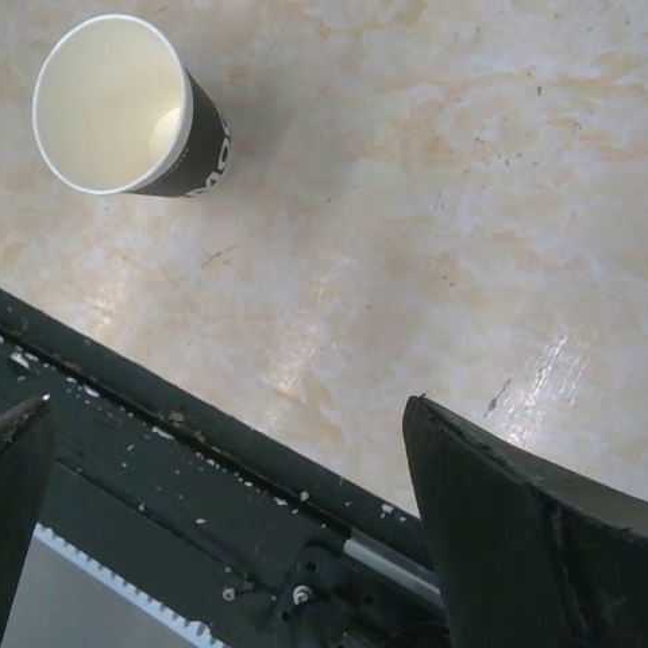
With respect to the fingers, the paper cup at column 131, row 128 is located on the left.
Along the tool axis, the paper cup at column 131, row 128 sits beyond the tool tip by 0.26 m.
